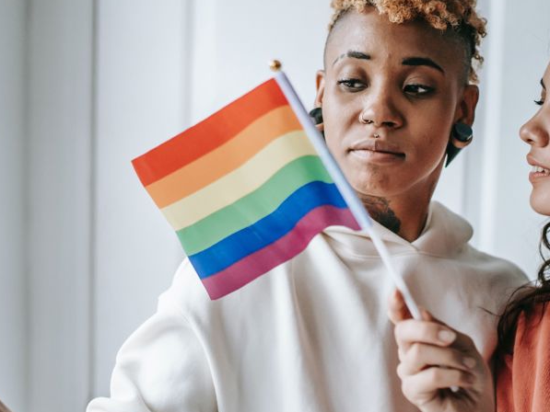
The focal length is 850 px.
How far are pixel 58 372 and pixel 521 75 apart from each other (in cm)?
102

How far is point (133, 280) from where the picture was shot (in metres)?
1.58

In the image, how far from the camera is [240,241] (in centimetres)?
97

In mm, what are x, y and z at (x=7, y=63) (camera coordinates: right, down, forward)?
(-433, -231, 1373)

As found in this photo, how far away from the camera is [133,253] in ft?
5.16

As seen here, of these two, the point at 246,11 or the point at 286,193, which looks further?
the point at 246,11

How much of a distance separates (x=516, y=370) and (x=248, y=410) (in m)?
0.35

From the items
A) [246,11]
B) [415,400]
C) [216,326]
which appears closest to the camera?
[415,400]

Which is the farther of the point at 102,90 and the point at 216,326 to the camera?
the point at 102,90

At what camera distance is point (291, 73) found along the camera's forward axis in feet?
5.02

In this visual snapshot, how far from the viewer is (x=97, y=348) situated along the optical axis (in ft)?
5.24

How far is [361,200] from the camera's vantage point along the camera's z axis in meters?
1.21

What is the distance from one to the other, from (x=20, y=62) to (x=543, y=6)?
940 mm

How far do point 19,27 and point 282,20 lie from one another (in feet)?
1.50

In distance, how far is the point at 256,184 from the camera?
0.95m

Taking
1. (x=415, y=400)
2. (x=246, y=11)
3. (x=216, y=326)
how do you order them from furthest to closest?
(x=246, y=11)
(x=216, y=326)
(x=415, y=400)

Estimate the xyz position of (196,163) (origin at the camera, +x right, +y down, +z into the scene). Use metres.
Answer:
(-0.09, -0.05, 0.95)

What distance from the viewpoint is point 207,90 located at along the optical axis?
1.54 metres

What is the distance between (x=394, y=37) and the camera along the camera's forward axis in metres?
1.11

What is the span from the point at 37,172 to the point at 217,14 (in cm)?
43

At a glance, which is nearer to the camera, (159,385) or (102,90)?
(159,385)

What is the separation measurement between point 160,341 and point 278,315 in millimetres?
158

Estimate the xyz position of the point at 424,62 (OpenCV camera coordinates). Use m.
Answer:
(0.20, -0.19, 1.12)
